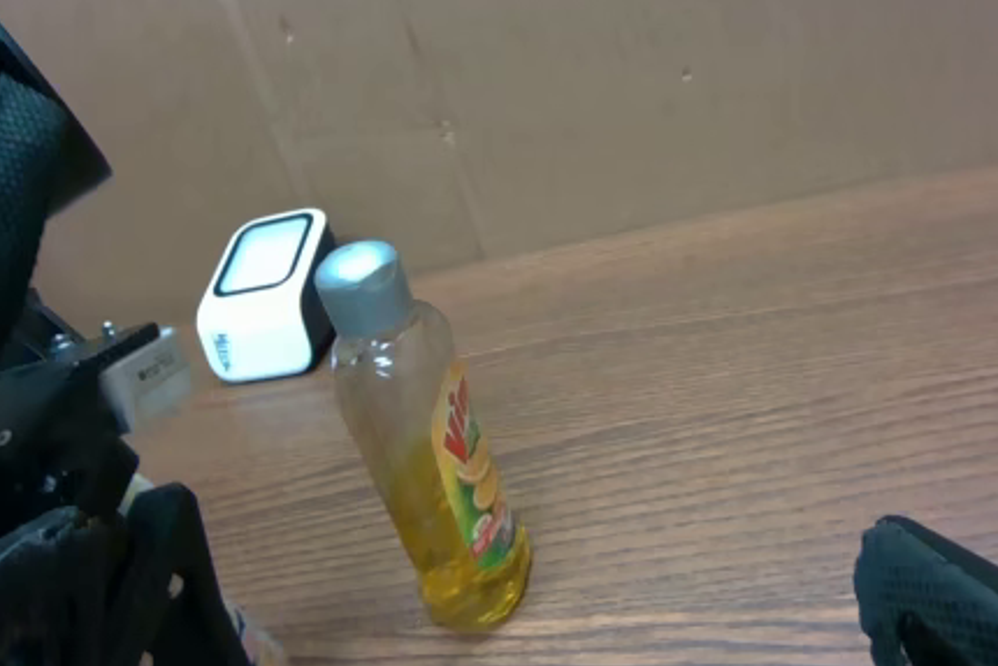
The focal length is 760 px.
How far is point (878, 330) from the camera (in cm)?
41.7
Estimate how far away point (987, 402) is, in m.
0.346
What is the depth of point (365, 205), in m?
0.656
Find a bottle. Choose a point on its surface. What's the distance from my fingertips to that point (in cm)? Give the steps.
Where the fingertips would meet: pixel (497, 552), depth ≈ 9.5 cm
Bottle: pixel (395, 363), depth ≈ 27.3 cm
Forward = object depth − fingertip depth = 27.3 − 9.5 = 17.8 cm
Right of the fingertips ≈ -3.7 cm
Down from the fingertips ≈ -0.3 cm
Distance = √(forward² + right² + down²) = √(17.8² + (-3.7)² + (-0.3)²) = 18.2 cm
